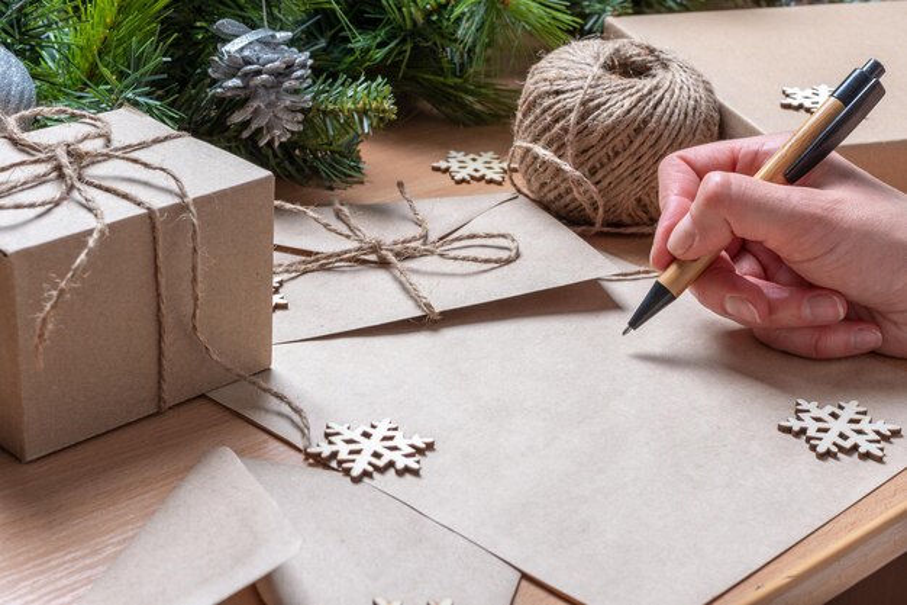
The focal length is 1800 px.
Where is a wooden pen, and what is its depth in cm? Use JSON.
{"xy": [783, 170], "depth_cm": 69.1}
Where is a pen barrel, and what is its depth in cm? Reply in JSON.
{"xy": [765, 173], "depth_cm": 69.2}
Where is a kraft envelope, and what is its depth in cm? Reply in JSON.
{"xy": [431, 274], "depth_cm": 71.9}
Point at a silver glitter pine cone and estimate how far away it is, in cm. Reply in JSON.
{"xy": [262, 80], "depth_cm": 72.1}
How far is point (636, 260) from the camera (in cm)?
75.5
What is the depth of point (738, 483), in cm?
61.6
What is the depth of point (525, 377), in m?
0.662
